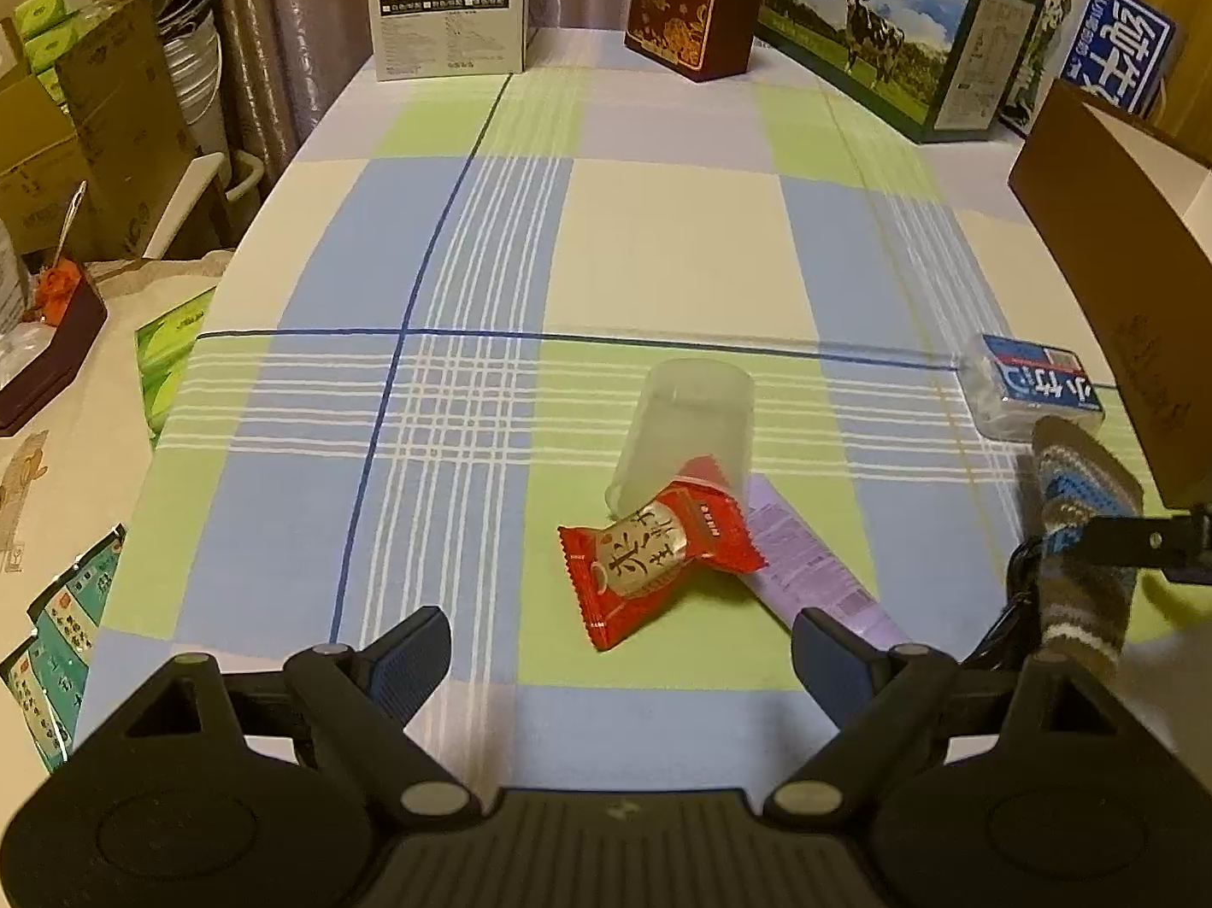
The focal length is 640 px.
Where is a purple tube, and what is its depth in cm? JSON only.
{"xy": [809, 570], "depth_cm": 22.8}
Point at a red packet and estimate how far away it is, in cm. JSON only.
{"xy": [656, 556], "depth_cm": 21.7}
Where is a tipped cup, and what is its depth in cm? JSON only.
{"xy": [683, 440], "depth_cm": 26.4}
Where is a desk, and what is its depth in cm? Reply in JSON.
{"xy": [663, 245], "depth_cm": 35.6}
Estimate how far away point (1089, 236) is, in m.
0.355
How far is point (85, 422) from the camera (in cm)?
56.0
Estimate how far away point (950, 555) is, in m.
0.260
